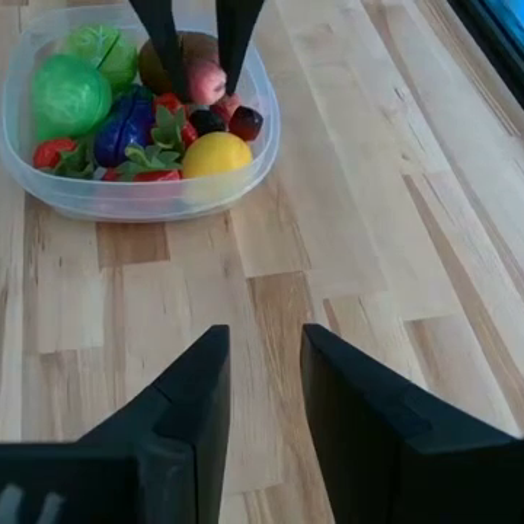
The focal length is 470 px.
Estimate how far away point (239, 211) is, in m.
0.32
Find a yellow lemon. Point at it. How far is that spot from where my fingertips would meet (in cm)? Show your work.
Where the fingertips would meet: pixel (272, 346), depth ~ 10.9 cm
Yellow lemon: pixel (220, 152), depth ~ 28.2 cm
Forward = object depth - fingertip depth = 28.2 - 10.9 = 17.3 cm
Right of the fingertips ~ -1.4 cm
Down from the fingertips ~ -8.6 cm
Straight-line distance = sqrt(forward**2 + right**2 + down**2) = sqrt(17.3**2 + (-1.4)**2 + (-8.6)**2) = 19.4 cm
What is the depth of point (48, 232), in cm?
29.6
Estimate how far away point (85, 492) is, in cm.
3.6
